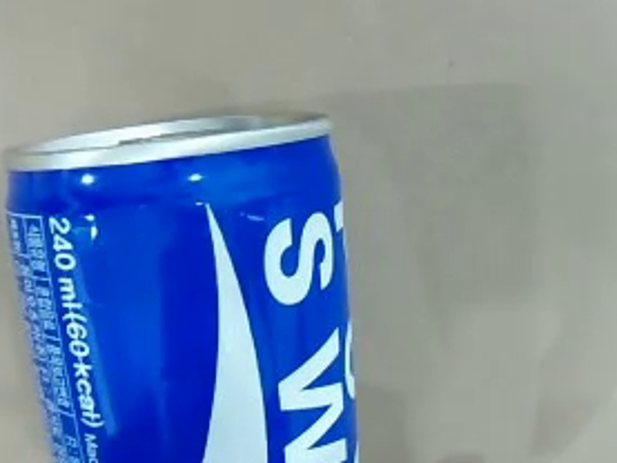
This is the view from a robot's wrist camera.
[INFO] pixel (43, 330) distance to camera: 10.9 centimeters.
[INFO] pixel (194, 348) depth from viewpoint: 10.3 centimeters.
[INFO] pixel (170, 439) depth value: 10.5 centimeters.
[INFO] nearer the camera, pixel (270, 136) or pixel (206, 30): Pixel (270, 136).
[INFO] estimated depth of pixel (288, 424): 10.9 centimeters.
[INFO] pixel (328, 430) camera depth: 11.4 centimeters.
